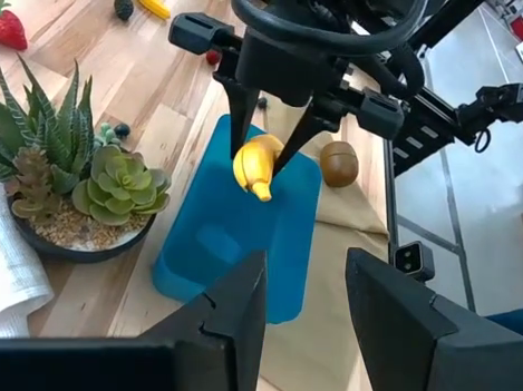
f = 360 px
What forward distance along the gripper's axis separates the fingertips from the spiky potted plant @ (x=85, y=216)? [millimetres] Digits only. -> 145
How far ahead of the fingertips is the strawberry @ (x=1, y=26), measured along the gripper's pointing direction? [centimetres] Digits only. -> 27.1
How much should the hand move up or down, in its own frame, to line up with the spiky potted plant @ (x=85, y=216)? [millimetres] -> down: 43
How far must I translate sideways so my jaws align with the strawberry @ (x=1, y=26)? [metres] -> left: 0.269
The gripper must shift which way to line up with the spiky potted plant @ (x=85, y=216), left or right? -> left
